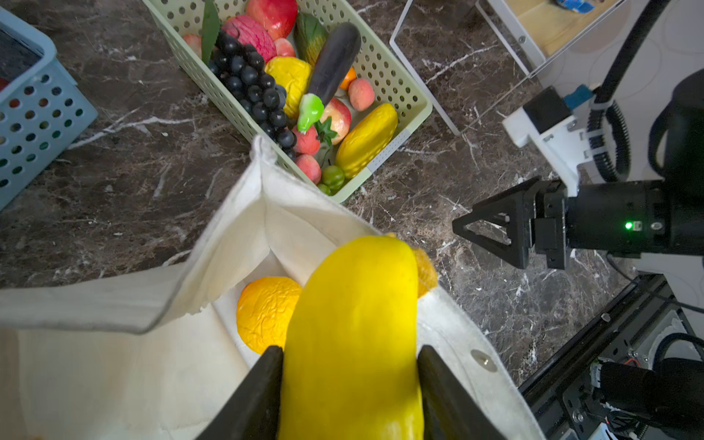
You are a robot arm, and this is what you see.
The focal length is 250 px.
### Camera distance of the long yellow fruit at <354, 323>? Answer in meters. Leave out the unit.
0.077

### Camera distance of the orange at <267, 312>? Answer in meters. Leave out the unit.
0.232

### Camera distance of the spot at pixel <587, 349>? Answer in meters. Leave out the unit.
0.416

